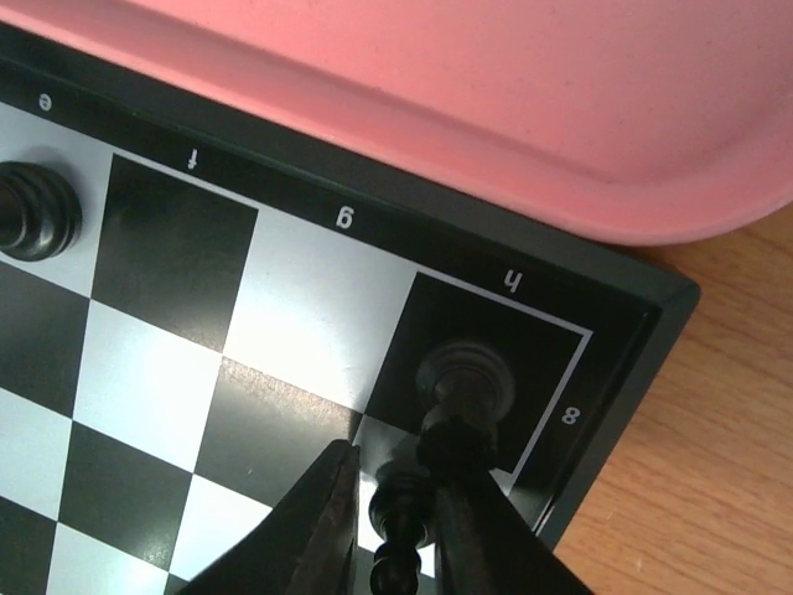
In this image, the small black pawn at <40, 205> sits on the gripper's left.
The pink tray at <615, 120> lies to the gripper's right.
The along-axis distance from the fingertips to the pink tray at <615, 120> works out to 2 centimeters.
